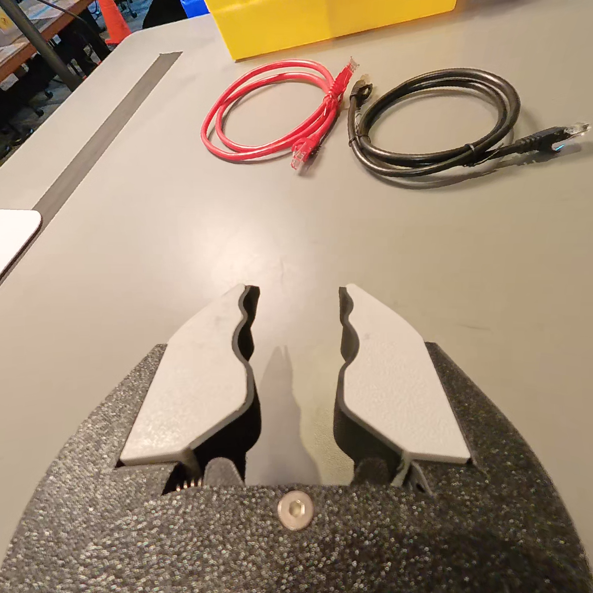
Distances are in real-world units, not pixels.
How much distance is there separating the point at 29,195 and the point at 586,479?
1.776ft

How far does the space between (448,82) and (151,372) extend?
314 mm

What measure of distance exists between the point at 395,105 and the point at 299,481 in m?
0.308

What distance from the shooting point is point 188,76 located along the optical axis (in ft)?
1.389

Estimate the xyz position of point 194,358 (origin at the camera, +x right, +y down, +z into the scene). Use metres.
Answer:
(-0.030, 0.018, 0.085)

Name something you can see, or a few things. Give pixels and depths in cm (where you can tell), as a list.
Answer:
- coiled black cord [440,124]
- yellow bin [327,4]: 33.5 cm
- dark strip [100,140]: 39.1 cm
- coiled red cord [270,109]
- orange cone [113,18]: 325.1 cm

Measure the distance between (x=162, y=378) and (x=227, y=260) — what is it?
0.160 metres

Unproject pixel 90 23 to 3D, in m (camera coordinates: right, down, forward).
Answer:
(-1.161, -1.532, 1.743)

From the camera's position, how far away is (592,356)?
5.42 inches

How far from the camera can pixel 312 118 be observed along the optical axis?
0.912 feet

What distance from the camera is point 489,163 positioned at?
0.213 meters

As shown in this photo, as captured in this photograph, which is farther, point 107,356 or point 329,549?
point 107,356

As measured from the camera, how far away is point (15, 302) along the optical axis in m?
0.266

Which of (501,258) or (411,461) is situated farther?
(501,258)

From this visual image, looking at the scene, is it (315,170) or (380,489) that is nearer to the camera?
(380,489)

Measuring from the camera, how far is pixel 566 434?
0.125 metres

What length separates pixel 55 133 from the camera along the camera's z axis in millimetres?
439

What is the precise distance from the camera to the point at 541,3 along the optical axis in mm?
297
